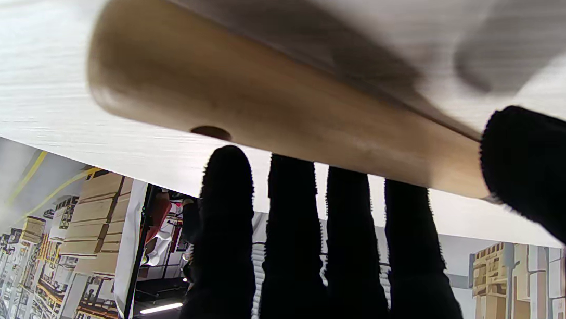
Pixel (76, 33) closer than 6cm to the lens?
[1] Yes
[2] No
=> [2] No
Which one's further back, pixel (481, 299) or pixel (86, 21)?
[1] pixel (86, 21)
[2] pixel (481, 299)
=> [2] pixel (481, 299)
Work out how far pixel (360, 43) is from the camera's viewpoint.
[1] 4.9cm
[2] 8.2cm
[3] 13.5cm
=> [2] 8.2cm
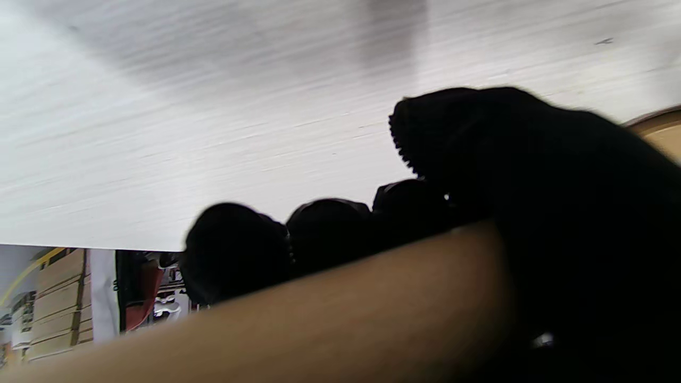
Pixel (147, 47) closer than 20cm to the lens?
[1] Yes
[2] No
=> [1] Yes
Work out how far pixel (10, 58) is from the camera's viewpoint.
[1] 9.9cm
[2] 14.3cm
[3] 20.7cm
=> [1] 9.9cm
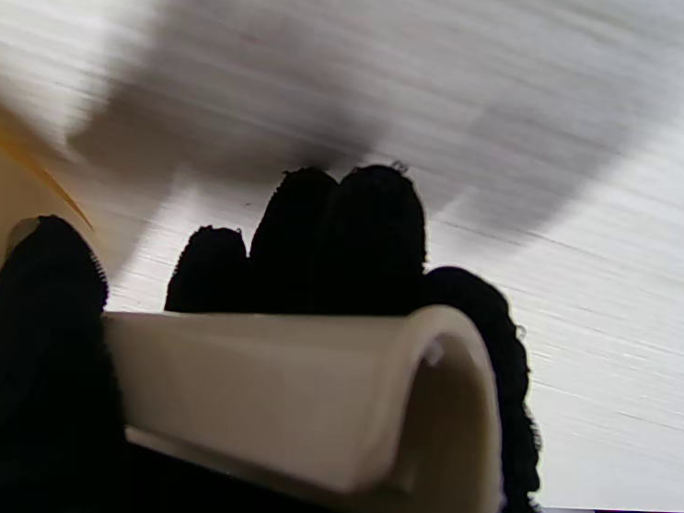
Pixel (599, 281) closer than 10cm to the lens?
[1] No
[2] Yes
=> [1] No
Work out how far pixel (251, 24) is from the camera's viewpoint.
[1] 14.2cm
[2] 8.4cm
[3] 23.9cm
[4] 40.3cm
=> [2] 8.4cm
